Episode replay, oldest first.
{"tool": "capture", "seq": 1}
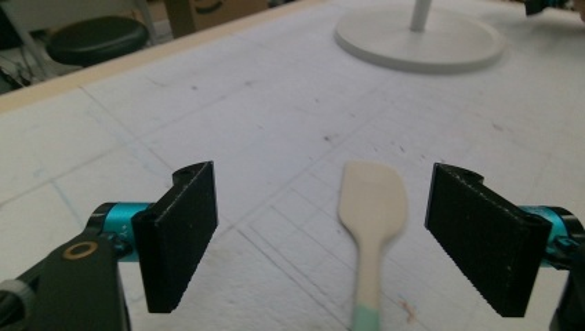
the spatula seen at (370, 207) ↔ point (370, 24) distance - 318 millimetres
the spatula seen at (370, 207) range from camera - 193 millimetres
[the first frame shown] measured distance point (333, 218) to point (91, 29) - 1214 millimetres
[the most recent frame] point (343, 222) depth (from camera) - 185 millimetres
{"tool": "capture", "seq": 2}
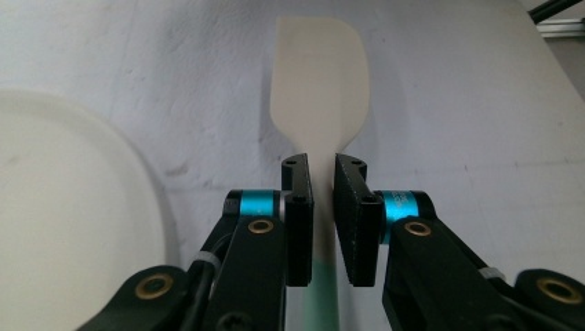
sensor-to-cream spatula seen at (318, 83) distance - 125 millimetres
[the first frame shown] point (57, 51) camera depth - 921 millimetres
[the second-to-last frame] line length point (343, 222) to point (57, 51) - 1128 millimetres
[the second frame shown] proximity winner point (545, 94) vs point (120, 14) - Point (545, 94)
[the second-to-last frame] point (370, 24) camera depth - 412 millimetres
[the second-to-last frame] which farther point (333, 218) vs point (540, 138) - Point (540, 138)
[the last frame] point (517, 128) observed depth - 148 millimetres
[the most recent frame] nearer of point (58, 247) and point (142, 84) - Point (58, 247)
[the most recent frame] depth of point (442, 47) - 173 millimetres
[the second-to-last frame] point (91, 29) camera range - 1026 millimetres
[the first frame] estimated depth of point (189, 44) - 402 millimetres
